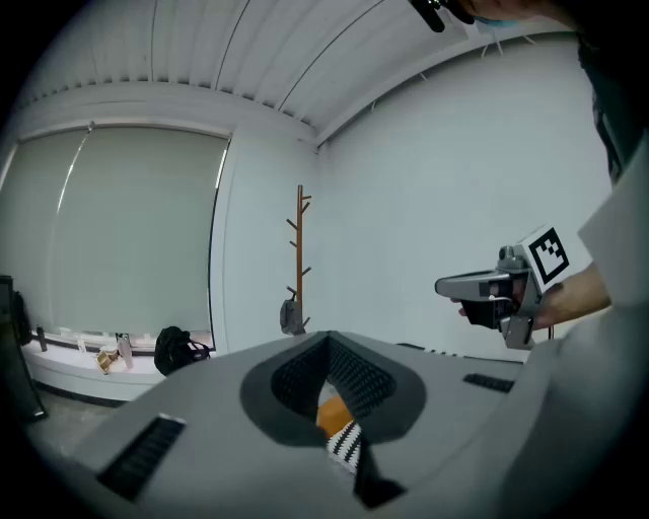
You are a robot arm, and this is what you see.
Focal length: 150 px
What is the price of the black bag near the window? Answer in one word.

Unknown

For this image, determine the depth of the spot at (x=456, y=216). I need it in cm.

63.6 cm

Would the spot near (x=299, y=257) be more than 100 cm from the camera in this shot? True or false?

false

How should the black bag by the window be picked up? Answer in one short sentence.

Grip it by its strap or handle and lift it gently.

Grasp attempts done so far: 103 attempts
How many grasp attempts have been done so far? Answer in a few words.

103 attempts

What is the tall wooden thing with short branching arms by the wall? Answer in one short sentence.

It is a wooden coat stand.

